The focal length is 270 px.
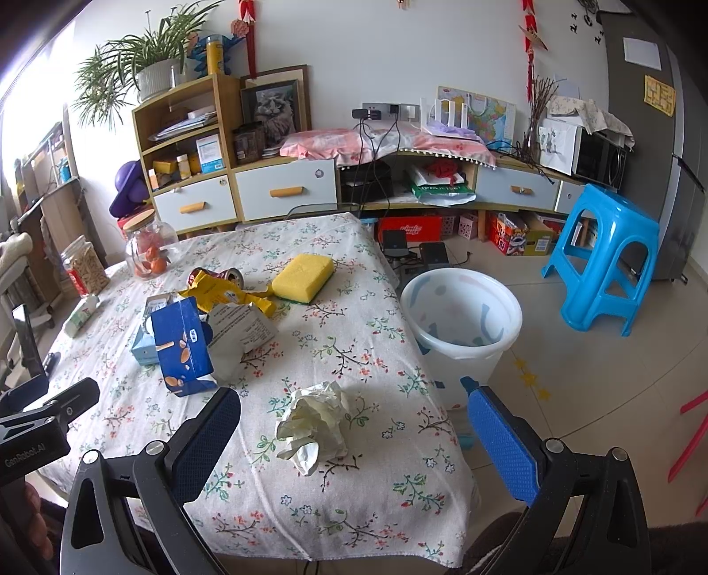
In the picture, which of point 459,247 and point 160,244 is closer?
point 160,244

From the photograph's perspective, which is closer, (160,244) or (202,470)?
(202,470)

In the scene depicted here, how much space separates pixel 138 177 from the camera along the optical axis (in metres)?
0.790

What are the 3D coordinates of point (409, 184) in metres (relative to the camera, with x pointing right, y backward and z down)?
(0.228, -1.043, -0.533)

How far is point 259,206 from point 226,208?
142mm

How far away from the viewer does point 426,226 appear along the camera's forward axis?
1111mm

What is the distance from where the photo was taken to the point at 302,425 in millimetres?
179

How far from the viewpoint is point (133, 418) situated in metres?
0.229

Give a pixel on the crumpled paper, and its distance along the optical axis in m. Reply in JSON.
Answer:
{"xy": [314, 425], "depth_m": 0.188}

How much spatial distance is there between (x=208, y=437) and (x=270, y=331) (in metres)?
0.256

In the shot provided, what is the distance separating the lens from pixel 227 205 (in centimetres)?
91.1

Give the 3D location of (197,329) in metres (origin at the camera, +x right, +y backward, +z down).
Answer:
(-0.168, -0.254, 0.019)

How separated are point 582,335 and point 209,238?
116.3 cm

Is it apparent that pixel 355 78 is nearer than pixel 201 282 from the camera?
No

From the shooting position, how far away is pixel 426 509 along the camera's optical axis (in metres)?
0.179

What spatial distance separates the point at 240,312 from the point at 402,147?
0.865 m

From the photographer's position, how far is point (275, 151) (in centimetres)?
88.5

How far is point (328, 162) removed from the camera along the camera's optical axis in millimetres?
844
